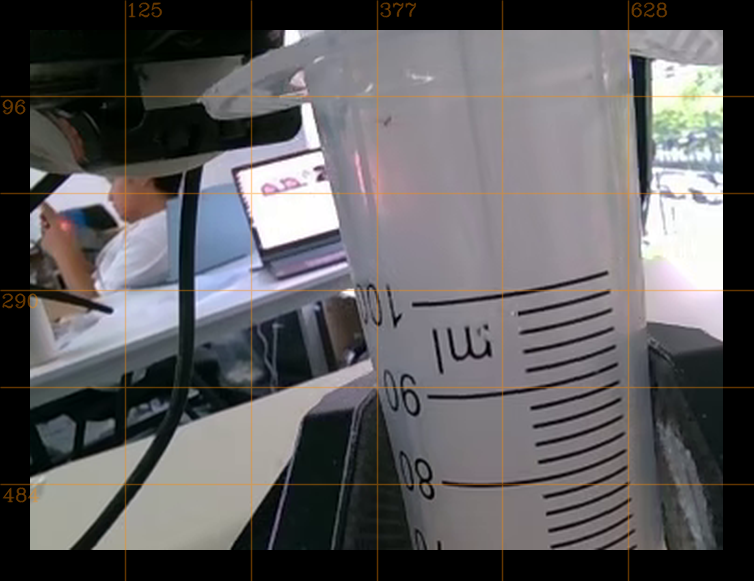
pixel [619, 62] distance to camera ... 7 centimetres
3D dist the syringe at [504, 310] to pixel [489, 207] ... 1 centimetre
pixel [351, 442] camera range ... 8 centimetres
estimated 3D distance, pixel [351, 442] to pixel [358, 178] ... 3 centimetres
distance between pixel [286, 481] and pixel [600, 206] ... 4 centimetres
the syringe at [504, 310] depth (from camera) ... 7 centimetres
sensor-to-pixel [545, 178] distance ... 7 centimetres
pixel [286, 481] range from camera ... 7 centimetres
